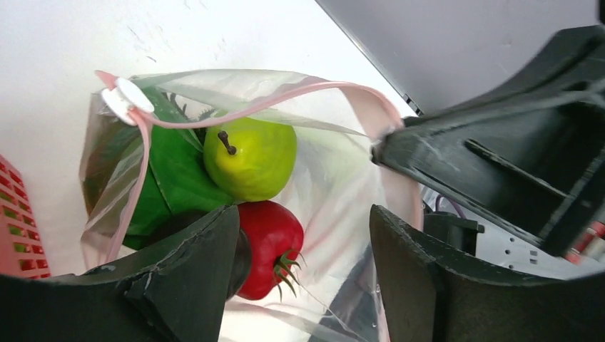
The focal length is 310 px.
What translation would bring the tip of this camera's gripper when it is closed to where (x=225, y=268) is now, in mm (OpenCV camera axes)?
(-31, 19, -25)

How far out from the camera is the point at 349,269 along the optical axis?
0.467 m

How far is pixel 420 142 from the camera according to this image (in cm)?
11.8

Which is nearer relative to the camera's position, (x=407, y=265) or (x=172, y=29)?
(x=407, y=265)

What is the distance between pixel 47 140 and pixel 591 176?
45.2 cm

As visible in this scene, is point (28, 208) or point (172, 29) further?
point (172, 29)

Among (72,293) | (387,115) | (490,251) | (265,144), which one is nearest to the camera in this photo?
(72,293)

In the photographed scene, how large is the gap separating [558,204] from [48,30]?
19.51 inches

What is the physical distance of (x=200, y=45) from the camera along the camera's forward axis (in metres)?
0.430

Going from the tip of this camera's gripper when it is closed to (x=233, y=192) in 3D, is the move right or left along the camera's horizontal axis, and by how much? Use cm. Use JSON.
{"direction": "left", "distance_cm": 4.7}

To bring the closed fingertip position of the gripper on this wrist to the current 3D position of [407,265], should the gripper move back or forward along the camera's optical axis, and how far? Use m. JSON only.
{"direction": "back", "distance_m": 0.055}

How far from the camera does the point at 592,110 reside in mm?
120

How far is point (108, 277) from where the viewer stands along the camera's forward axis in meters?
0.063

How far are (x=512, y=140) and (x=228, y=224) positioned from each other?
122mm

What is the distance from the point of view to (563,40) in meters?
0.152

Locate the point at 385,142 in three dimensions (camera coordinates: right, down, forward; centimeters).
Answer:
(3.1, -1.2, 12.2)

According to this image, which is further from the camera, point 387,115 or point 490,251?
point 490,251

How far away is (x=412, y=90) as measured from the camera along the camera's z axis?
0.606 m

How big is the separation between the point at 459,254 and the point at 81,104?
418 mm

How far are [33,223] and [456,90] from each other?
64.2cm

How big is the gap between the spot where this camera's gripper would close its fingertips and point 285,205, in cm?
29.3

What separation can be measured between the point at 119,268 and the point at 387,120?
3.98 inches

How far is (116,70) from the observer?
37.7 centimetres

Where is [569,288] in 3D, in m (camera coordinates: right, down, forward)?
(0.034, 0.015, 0.040)

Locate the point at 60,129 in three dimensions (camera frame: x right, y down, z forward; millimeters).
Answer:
(-275, -50, 341)

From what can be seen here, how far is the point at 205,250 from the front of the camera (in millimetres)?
102

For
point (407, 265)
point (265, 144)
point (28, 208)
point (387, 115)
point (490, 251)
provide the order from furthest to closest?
point (490, 251)
point (28, 208)
point (265, 144)
point (387, 115)
point (407, 265)
